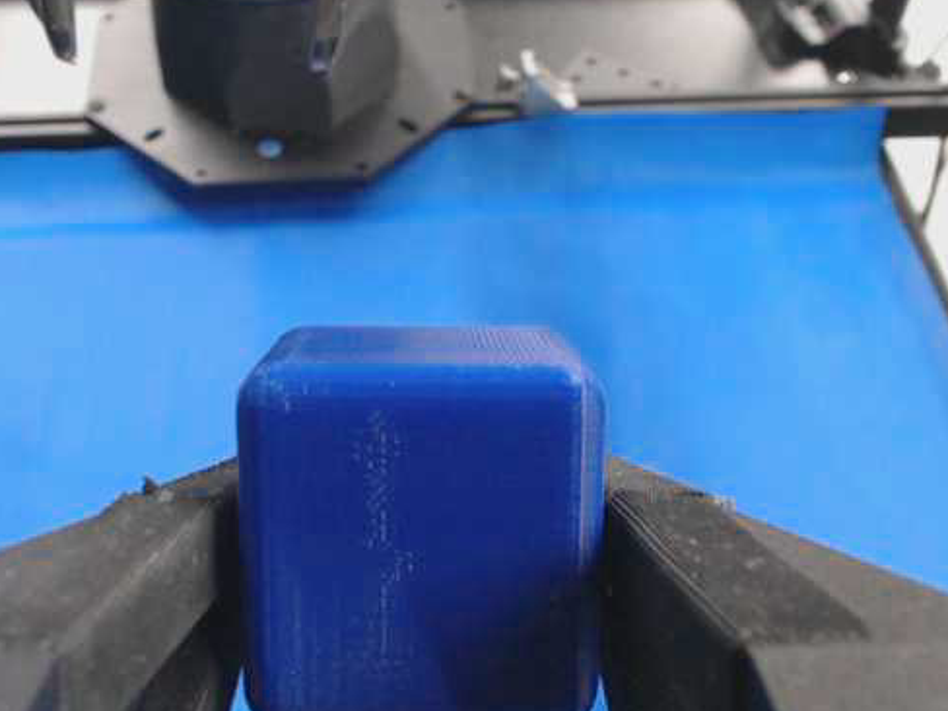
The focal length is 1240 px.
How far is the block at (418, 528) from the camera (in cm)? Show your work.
Physical size: about 3.8 cm
Opposite edges: (239, 528), (601, 528)
Apparent size = 601 - 239 = 362 px
Depth = focal length * physical size / apparent size = 1240 * 3.8 / 362 = 13.0 cm
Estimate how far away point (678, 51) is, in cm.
71.2
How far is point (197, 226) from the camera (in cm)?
61.2
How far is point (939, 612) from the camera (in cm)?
9.9
